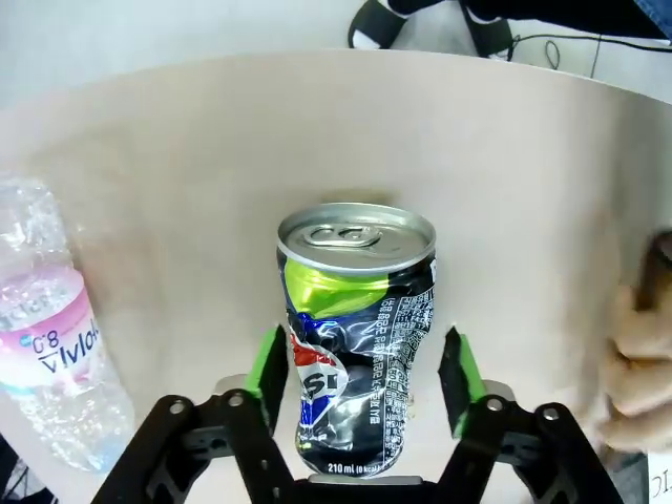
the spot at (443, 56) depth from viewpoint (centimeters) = 12.2
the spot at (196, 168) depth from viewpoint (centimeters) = 13.3
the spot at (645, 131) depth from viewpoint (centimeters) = 13.7
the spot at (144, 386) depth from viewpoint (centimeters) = 18.0
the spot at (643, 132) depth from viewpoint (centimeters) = 13.8
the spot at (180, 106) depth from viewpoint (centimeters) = 12.2
